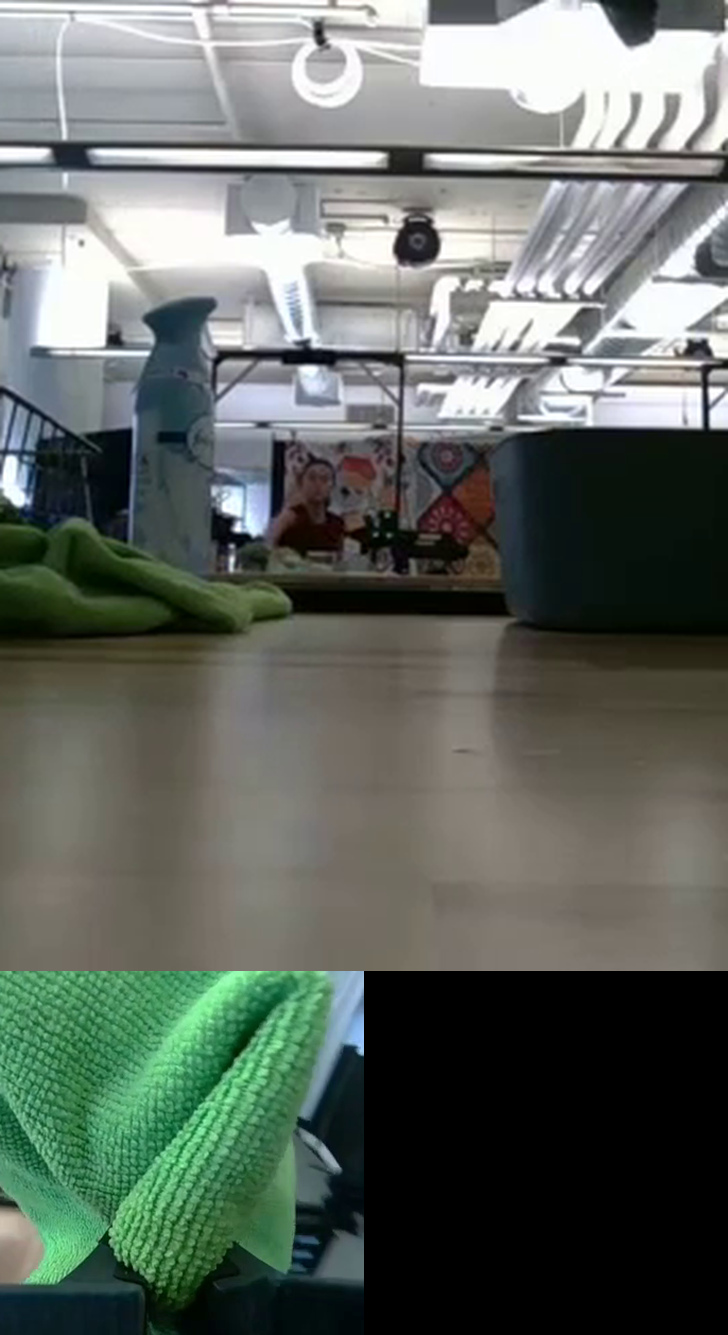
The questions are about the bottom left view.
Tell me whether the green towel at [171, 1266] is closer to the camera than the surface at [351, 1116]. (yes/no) yes
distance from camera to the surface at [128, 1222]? Approximately 7.2 centimeters.
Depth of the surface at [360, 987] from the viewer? The camera is 304.4 centimeters from the surface at [360, 987].
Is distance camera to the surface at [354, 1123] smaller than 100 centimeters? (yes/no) no
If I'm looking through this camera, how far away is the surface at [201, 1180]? That's 7.3 centimeters.
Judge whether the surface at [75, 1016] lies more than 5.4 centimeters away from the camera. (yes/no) yes
